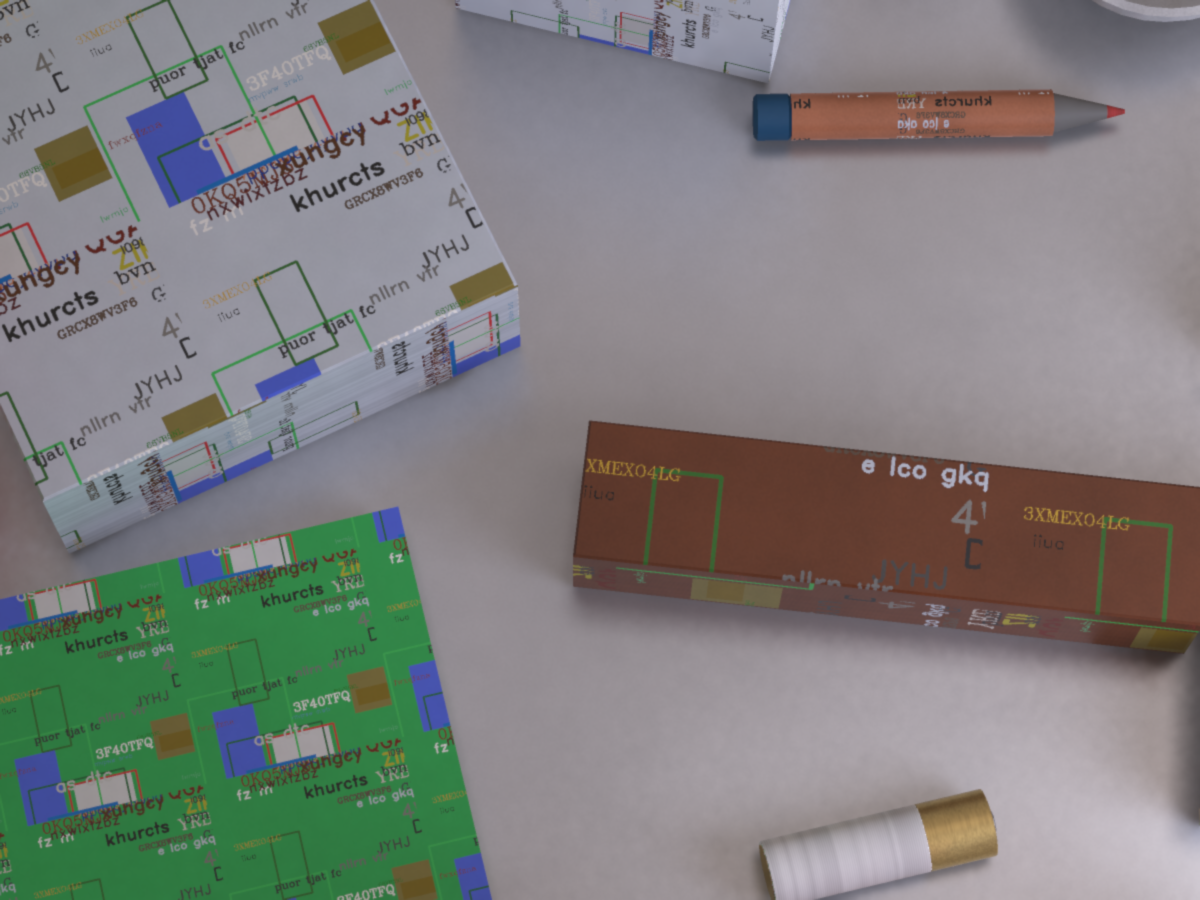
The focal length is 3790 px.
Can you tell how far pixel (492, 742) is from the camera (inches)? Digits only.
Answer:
46.2
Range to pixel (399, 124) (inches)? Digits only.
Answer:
45.8
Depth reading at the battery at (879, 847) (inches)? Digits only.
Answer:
45.0
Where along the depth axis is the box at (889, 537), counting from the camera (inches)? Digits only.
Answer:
45.4
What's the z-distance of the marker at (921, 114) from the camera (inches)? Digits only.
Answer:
47.9
